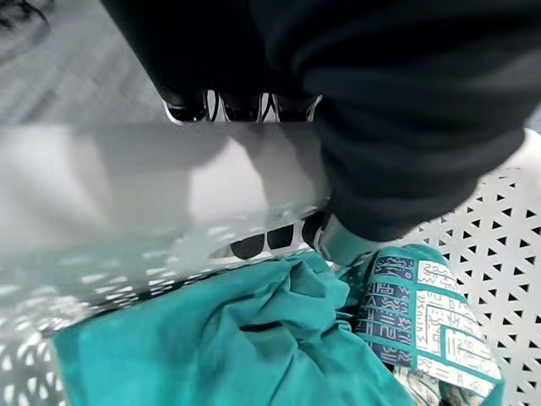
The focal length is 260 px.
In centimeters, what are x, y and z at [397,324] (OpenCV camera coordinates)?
(8.2, 7.1, 17.8)

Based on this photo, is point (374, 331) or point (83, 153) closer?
point (83, 153)

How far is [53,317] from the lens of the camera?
4.10 inches

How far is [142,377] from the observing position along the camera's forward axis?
0.124 metres

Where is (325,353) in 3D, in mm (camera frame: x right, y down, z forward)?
(28, 75, 147)

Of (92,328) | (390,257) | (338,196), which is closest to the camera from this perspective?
(338,196)

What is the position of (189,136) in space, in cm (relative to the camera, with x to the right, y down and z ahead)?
(-2.3, -2.2, 7.3)

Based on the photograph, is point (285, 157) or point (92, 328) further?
point (92, 328)

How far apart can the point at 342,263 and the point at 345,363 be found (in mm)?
72

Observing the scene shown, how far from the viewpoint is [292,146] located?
8.2 centimetres

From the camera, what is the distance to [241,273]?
0.147 metres

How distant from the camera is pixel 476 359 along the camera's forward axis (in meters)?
0.168

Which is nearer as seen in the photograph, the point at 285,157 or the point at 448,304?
the point at 285,157

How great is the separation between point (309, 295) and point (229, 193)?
0.108 meters

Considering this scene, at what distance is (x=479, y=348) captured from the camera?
17.2 centimetres

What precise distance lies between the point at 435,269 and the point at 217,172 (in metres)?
0.201

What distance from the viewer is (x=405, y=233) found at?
0.259ft

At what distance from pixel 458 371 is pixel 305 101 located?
185mm

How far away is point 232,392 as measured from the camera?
0.121 m

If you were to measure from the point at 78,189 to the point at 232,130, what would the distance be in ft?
0.136

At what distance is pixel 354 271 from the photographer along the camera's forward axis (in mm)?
208

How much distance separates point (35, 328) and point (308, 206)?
12.0 centimetres

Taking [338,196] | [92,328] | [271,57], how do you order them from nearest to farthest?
[271,57] → [338,196] → [92,328]
